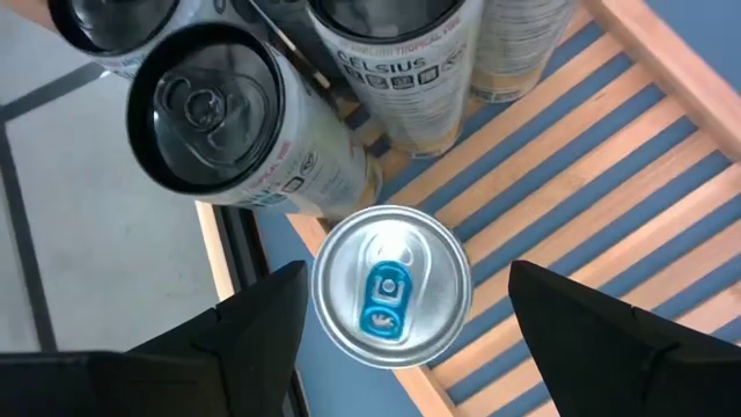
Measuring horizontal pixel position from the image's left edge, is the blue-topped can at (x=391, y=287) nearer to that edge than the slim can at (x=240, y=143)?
No.
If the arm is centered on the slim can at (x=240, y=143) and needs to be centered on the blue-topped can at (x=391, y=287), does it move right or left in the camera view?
Right.
